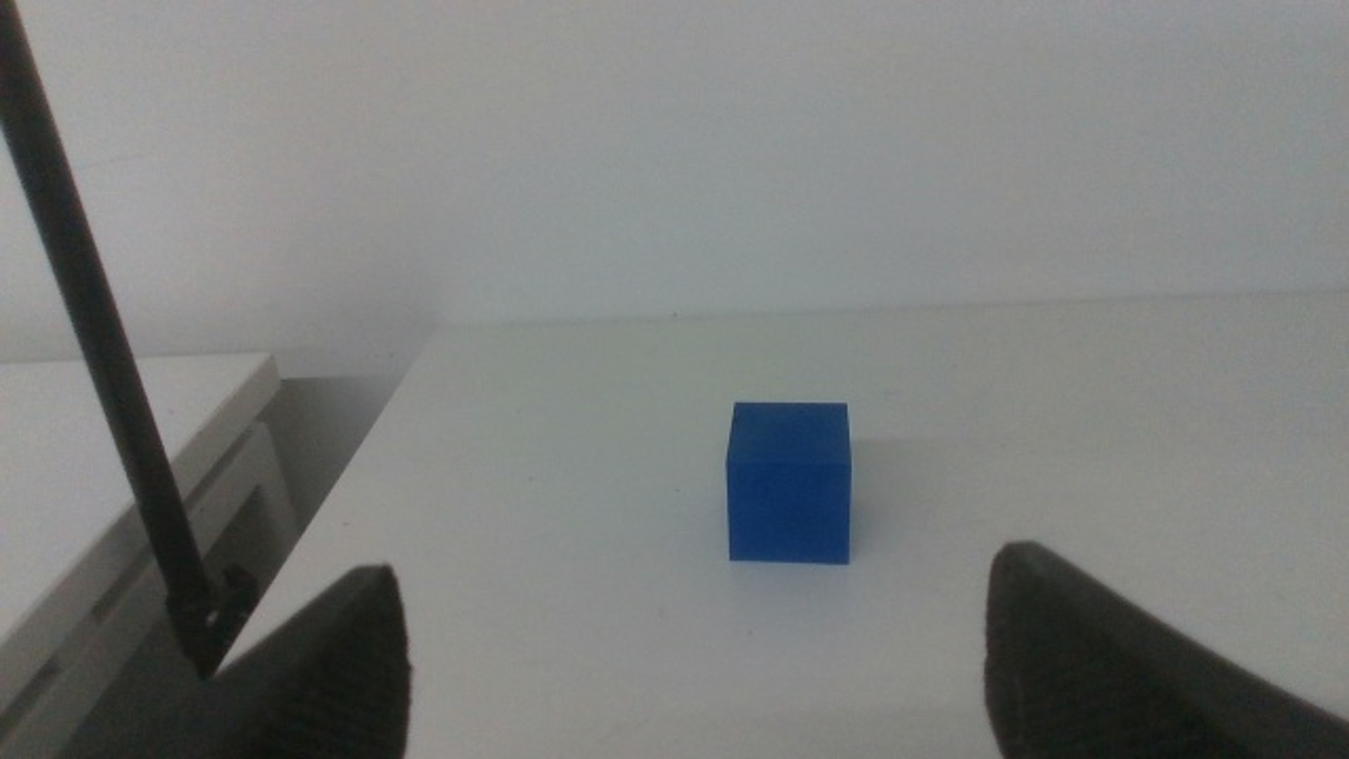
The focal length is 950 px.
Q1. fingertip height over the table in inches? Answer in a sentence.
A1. I'd estimate 7 inches.

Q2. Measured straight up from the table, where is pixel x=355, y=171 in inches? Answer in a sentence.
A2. It's 5 inches up.

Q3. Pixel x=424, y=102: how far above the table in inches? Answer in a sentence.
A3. Its height is 6 inches.

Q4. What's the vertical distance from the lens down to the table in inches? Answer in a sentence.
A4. The camera is at 10 inches.

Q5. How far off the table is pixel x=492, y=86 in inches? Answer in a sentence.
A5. It's 6 inches up.

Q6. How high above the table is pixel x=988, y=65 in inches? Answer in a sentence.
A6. Its height is 6 inches.

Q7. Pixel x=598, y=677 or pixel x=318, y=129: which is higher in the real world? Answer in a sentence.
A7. Pixel x=318, y=129 is higher.

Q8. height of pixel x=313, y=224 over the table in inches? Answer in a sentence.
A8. Its height is 3 inches.

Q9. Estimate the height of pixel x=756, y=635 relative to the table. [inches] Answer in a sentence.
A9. It's 0 inches up.

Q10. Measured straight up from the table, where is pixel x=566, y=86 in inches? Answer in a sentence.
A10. Its height is 6 inches.

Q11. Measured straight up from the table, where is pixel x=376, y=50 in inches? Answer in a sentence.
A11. It's 7 inches up.

